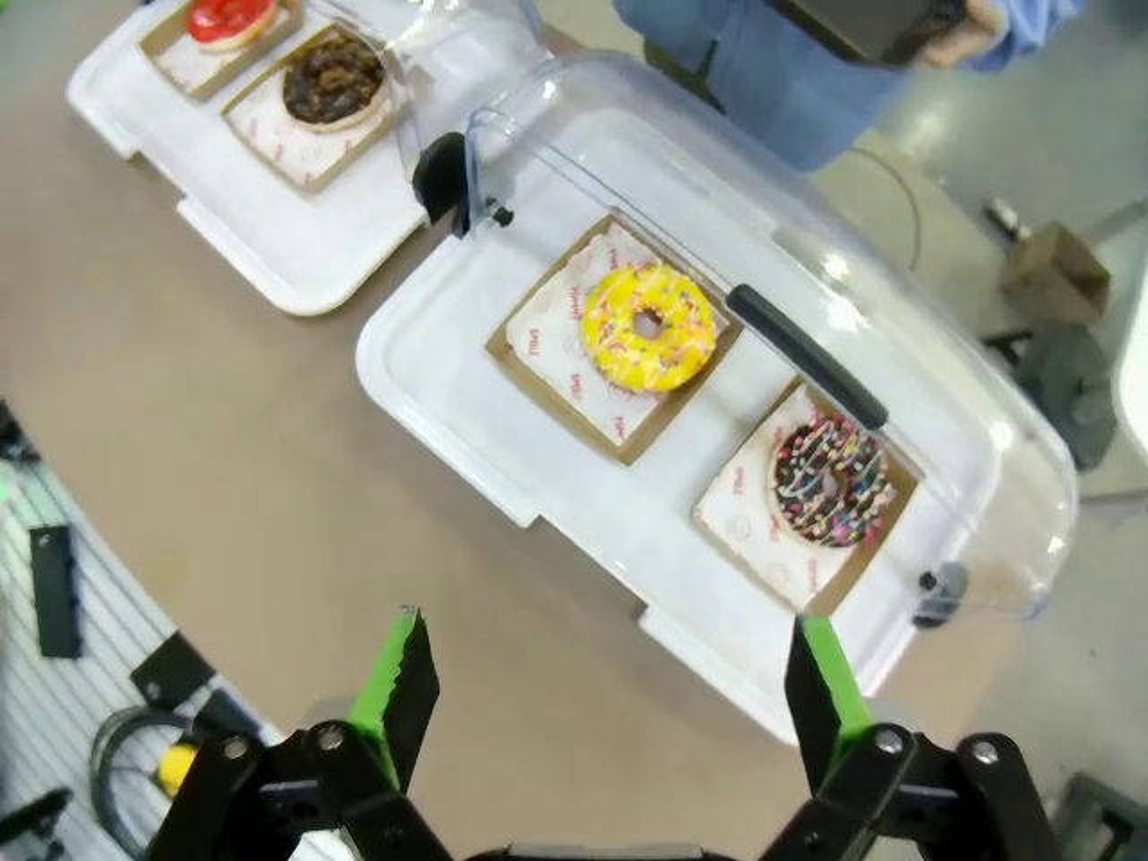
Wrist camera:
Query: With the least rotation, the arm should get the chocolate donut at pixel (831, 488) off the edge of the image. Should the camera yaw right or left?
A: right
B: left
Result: B
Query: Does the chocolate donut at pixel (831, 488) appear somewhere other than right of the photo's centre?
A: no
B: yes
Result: A
